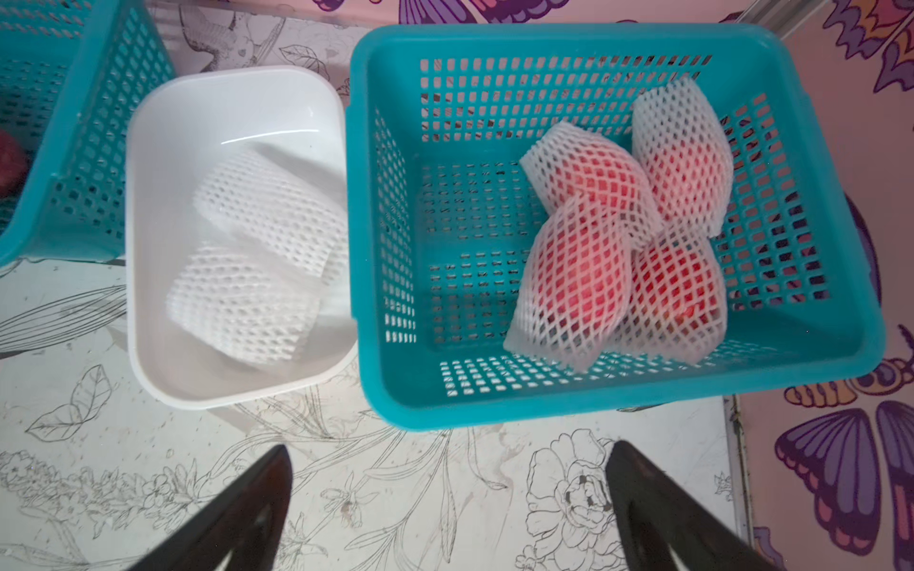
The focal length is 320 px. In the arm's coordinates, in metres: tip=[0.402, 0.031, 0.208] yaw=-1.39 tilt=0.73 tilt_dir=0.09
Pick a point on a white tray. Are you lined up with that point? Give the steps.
White tray: pixel (223, 113)
Where the gripper would land, going straight down: (439, 419)
Offset right in the picture ≈ -0.197 m
Offset up in the picture ≈ 0.235 m
Picture right, in the arm's axes = (cos(yaw), sin(yaw)) = (cos(-1.39), sin(-1.39)) = (0.180, -0.984)
Picture up, in the arm's axes = (-sin(yaw), cos(yaw)) = (0.984, 0.180)
Move = offset right * picture right + offset up * picture up = -0.197 * (0.180, -0.984) + 0.235 * (0.984, 0.180) = (0.196, 0.236) m
Goal = tip + move = (0.402, 0.031) + (0.196, 0.236) = (0.598, 0.267) m
Length of the move = sqrt(0.196^2 + 0.236^2) = 0.307 m
Lined up (within 0.02 m)? 0.307 >= 0.02, so no
